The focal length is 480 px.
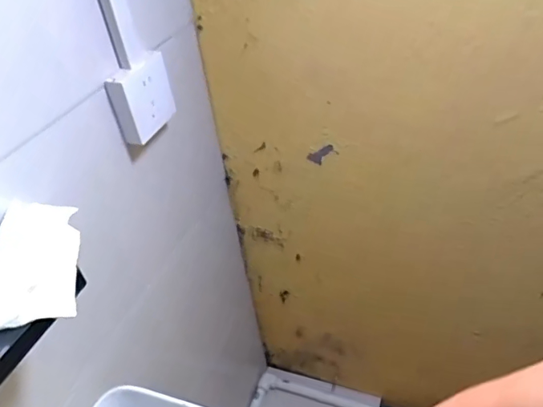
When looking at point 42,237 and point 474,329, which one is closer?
point 42,237

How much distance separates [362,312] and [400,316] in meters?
0.086

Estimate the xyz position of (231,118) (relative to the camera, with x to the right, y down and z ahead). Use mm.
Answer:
(-68, -145, 833)

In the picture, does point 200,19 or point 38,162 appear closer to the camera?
point 200,19

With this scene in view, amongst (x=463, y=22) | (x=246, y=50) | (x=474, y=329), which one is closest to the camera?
(x=463, y=22)

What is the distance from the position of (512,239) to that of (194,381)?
0.788 meters

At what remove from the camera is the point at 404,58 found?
66.0 cm

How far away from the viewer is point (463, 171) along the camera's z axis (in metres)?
0.721

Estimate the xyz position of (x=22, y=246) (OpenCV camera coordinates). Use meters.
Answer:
(-0.240, 0.041, 0.483)

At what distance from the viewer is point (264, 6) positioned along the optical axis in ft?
2.187

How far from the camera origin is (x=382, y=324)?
1.045m

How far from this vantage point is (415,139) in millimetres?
742

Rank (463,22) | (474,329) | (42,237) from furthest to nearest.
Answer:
(474,329), (463,22), (42,237)

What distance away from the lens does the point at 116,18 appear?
0.564 metres

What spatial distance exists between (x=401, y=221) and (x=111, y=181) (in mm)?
548

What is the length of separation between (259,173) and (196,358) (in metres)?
0.525

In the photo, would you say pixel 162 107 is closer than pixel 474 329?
Yes

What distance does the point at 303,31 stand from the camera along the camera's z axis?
0.672 m

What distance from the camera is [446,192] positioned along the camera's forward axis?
2.462 feet

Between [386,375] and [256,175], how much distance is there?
60.7 centimetres

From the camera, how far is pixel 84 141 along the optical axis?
0.901 meters

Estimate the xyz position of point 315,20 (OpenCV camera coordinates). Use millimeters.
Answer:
(60, -248, 647)

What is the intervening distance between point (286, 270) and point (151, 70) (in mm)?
552
